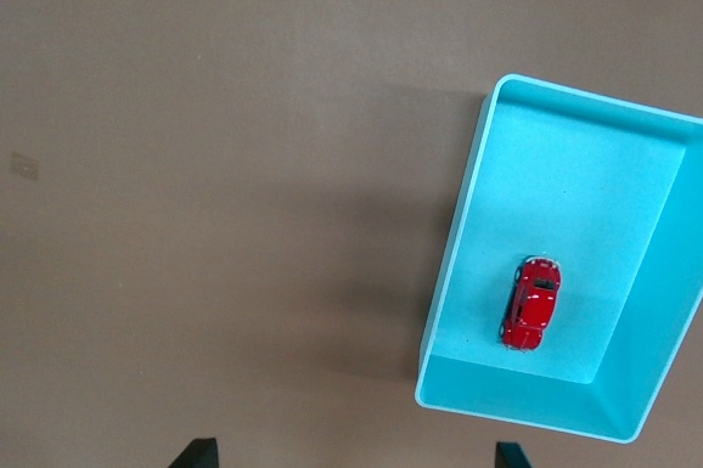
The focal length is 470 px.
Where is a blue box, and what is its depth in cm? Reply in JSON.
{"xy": [573, 158], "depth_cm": 49.7}
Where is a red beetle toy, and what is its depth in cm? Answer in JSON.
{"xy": [532, 302], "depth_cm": 50.7}
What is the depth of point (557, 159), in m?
0.498
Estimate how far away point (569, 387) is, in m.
0.569
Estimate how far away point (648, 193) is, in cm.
50.8
